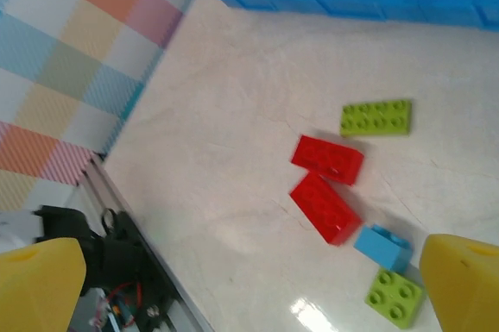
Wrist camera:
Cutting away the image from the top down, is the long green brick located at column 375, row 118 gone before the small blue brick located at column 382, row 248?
Yes.
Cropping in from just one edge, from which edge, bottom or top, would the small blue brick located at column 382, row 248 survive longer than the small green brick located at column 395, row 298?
Bottom.
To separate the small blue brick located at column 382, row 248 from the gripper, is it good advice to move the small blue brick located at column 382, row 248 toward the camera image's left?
No.
